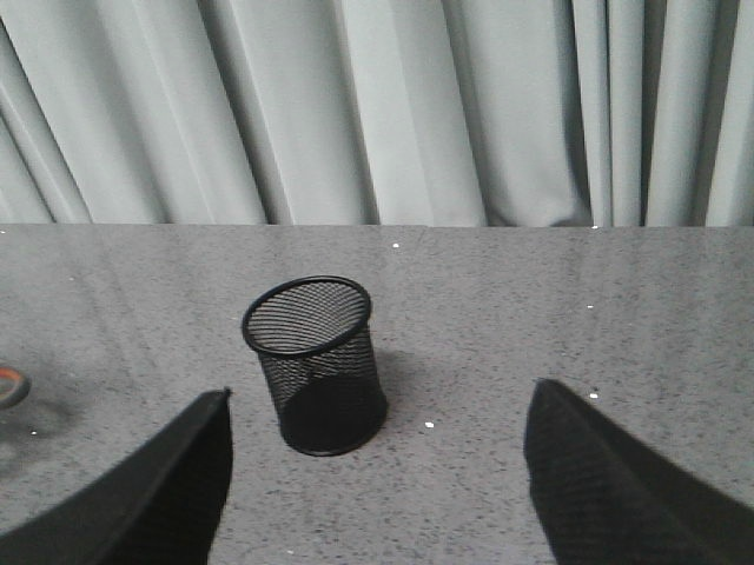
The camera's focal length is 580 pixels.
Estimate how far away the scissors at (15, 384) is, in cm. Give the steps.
Real size ≈ 2.8 cm
Edge pixels: (15, 371), (15, 404)
Apparent size = 404 - 371 = 33 px
Distance = focal length · real size / apparent size = 580 · 2.8 / 33 = 49.2 cm
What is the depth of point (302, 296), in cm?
42.9
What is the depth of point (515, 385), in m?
0.44
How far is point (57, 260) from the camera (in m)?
0.73
